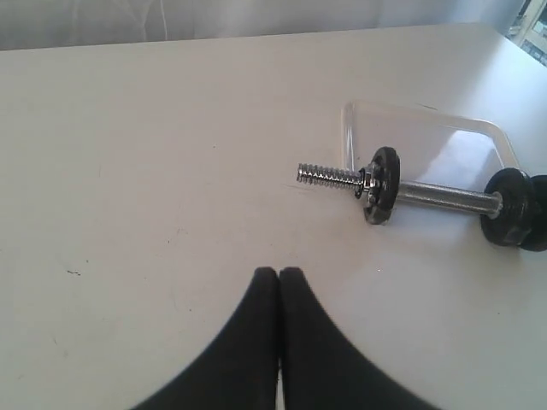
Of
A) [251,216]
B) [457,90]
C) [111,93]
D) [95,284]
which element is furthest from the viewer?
[457,90]

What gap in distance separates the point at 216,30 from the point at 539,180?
593mm

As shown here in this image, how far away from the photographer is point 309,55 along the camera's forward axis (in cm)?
80.3

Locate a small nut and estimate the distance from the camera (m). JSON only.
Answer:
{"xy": [363, 181], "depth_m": 0.483}

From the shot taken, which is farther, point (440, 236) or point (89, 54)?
point (89, 54)

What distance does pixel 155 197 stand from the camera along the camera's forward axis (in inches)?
19.70

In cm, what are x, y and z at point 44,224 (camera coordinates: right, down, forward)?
(-24.5, 4.1, 45.6)

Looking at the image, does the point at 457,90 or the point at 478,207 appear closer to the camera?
the point at 478,207

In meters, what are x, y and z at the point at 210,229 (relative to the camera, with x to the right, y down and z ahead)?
(-0.070, 0.049, 0.477)

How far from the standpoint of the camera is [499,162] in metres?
0.63

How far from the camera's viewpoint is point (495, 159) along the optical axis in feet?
2.07

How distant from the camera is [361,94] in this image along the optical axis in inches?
28.62

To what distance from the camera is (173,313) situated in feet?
1.31

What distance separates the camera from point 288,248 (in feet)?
1.54

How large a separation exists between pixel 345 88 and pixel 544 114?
35.4 centimetres

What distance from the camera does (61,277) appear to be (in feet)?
1.35

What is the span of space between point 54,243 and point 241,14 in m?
0.55

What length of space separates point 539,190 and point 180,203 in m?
0.41
